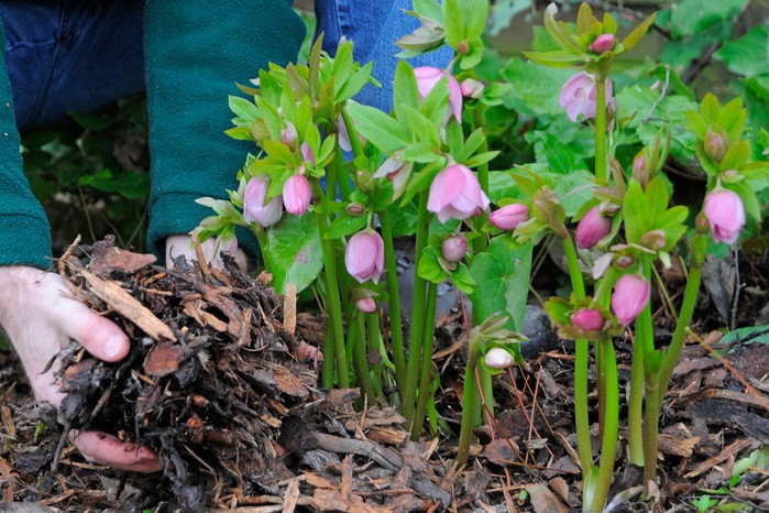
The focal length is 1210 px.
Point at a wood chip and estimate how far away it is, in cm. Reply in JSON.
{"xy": [128, 306], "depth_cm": 96.3}
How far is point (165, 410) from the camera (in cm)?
94.5
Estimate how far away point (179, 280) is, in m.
1.015
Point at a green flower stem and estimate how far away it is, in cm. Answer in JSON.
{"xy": [580, 367], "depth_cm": 98.9}
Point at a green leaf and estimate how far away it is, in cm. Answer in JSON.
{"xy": [502, 281], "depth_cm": 103.4}
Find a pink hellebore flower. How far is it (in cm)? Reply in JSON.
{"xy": [456, 194], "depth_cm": 91.8}
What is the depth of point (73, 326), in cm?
95.9
